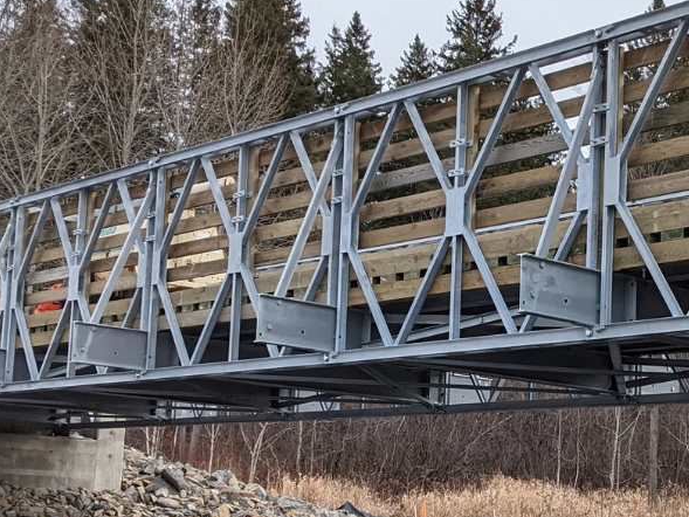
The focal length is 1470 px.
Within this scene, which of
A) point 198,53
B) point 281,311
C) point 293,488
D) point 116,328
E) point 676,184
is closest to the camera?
point 676,184

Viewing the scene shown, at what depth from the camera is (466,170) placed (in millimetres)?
14984

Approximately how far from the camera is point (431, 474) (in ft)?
177

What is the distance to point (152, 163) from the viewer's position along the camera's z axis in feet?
64.8

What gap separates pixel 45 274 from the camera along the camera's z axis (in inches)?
895

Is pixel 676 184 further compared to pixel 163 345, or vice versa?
pixel 163 345

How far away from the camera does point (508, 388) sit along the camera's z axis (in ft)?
59.4

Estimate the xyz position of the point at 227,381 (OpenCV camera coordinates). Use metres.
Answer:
(-1.55, 1.65, 19.96)

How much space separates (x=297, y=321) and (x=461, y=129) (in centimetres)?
277

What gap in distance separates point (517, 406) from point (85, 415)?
14218 millimetres

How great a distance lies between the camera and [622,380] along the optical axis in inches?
682

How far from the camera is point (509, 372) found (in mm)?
15878

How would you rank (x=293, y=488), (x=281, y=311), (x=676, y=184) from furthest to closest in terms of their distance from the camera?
1. (x=293, y=488)
2. (x=281, y=311)
3. (x=676, y=184)

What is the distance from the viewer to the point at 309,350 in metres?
16.3

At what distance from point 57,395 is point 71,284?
2.81m

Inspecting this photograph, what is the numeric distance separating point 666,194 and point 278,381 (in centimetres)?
708

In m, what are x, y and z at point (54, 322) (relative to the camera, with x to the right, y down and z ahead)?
(-4.48, 1.00, 23.60)

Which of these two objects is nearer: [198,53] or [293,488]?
[293,488]

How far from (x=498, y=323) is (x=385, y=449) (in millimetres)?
37274

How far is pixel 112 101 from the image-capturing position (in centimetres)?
4851

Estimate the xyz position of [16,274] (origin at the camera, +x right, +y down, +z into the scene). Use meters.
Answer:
(-4.76, 0.24, 22.31)

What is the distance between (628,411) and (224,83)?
59.2ft

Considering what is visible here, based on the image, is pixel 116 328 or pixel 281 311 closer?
pixel 281 311
